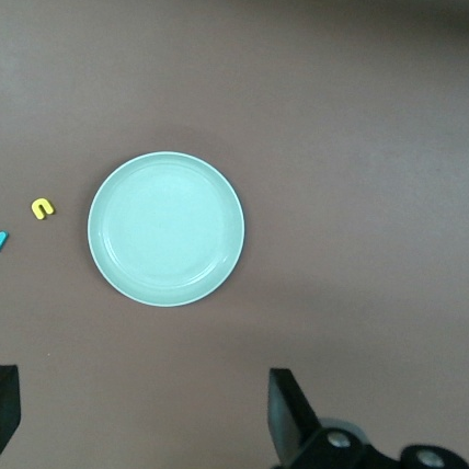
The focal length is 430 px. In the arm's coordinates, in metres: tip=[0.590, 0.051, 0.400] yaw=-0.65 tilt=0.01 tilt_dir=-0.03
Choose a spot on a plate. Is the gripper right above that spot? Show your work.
Plate: pixel (167, 215)
Where the gripper would land: (161, 235)
Gap right in the picture: about 0.007 m
Gap up in the picture: about 0.027 m
Picture right, in the arm's axes = (cos(yaw), sin(yaw)) = (cos(-0.65), sin(-0.65)) = (0.796, -0.605)
Picture up, in the arm's axes = (-sin(yaw), cos(yaw)) = (0.605, 0.796)
Move = gap right * picture right + gap up * picture up = 0.007 * (0.796, -0.605) + 0.027 * (0.605, 0.796) = (0.022, 0.017) m
Target = tip + move = (0.590, 0.051) + (0.022, 0.017) = (0.612, 0.068) m
Length of the move = sqrt(0.022^2 + 0.017^2) = 0.028 m
Lined up (within 0.02 m)? 0.028 >= 0.02, so no
